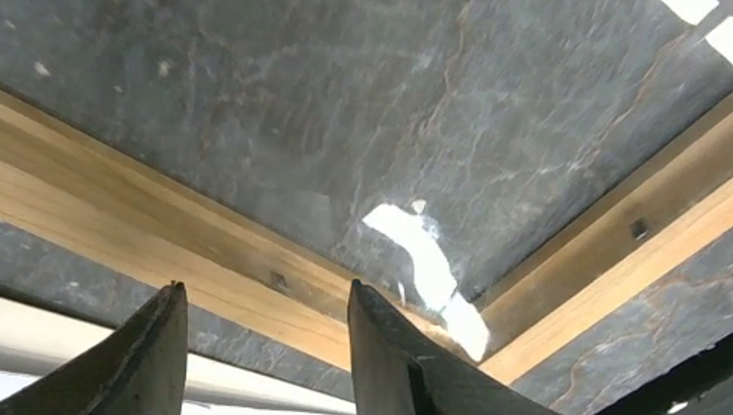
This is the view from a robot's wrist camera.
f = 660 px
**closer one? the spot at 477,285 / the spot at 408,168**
The spot at 408,168.

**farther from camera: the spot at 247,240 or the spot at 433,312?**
The spot at 433,312.

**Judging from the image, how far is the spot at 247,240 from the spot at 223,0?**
6.2 cm.

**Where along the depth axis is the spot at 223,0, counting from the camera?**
13.2 cm.

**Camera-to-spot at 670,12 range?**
15.3 cm.

